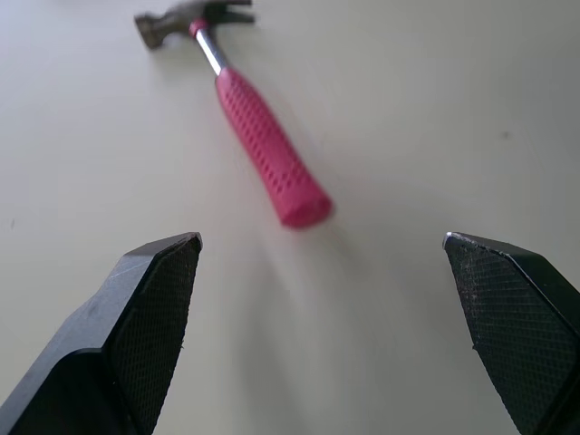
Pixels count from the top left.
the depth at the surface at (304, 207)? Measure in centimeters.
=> 14.1 centimeters
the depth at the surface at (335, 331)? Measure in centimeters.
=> 12.9 centimeters
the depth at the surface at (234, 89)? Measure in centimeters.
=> 17.7 centimeters
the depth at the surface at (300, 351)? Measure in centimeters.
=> 12.6 centimeters
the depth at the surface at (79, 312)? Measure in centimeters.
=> 6.1 centimeters
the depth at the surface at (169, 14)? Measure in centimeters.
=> 21.7 centimeters
